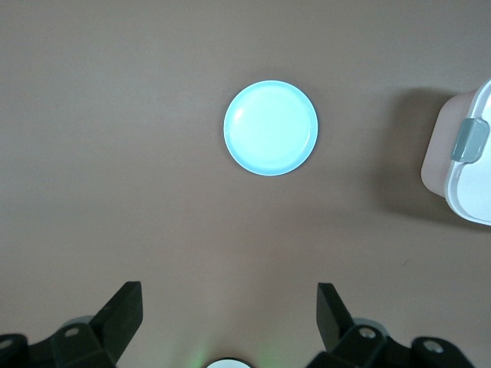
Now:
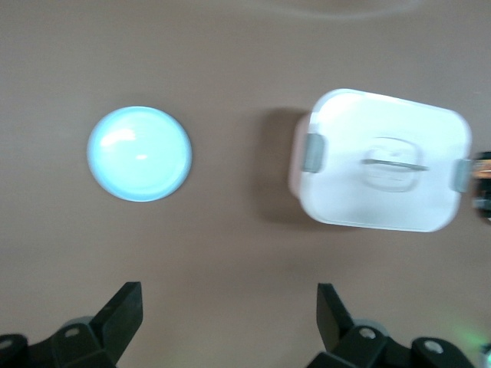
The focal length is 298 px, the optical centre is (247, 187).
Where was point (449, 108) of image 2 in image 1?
out of view
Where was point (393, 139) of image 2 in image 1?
out of view
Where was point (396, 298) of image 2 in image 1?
out of view
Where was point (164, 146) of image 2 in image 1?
[292, 122]
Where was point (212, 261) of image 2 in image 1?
[325, 242]
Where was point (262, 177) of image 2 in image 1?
[390, 163]
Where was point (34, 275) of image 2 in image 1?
[166, 230]
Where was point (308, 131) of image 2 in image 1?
[469, 116]
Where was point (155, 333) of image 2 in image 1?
[260, 301]
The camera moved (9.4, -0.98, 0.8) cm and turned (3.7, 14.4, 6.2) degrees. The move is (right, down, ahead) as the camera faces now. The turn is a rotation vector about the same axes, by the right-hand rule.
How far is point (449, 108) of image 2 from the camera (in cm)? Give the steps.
Same point in image 1: out of view, so can't triangulate
Depth: about 72.7 cm
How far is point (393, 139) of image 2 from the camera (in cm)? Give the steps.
Same point in image 1: out of view, so can't triangulate
Depth: about 53.8 cm
